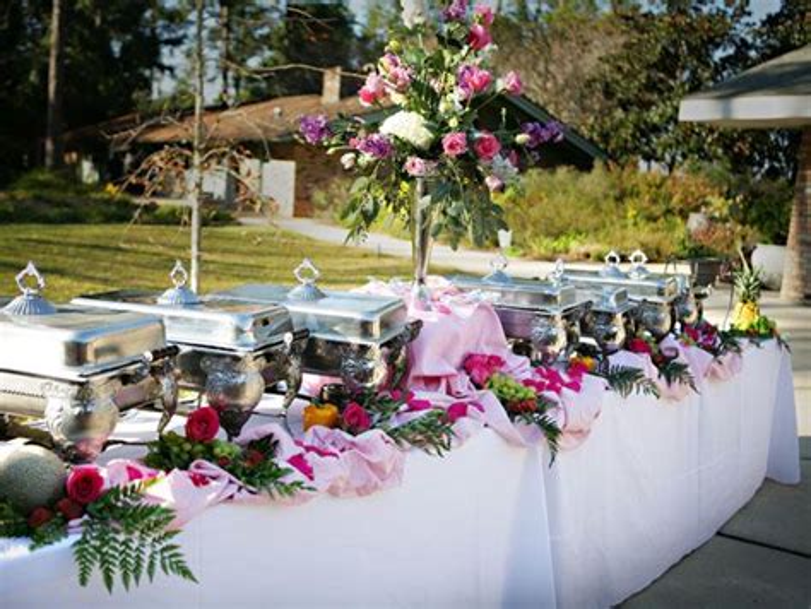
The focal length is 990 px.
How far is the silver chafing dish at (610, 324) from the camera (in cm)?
304.5
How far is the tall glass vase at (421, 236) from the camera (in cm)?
279.1
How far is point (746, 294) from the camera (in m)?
4.027
